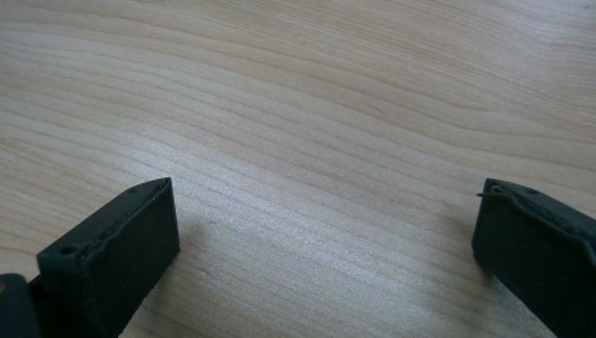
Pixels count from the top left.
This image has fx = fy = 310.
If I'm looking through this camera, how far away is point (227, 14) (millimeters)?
144 millimeters

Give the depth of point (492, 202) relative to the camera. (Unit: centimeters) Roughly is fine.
8 centimeters

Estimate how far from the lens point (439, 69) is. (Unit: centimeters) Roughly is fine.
13 centimeters

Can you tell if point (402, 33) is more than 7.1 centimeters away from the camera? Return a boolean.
true

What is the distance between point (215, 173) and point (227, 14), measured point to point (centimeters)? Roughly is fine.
8 centimeters

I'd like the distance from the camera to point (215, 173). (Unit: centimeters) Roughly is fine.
11 centimeters

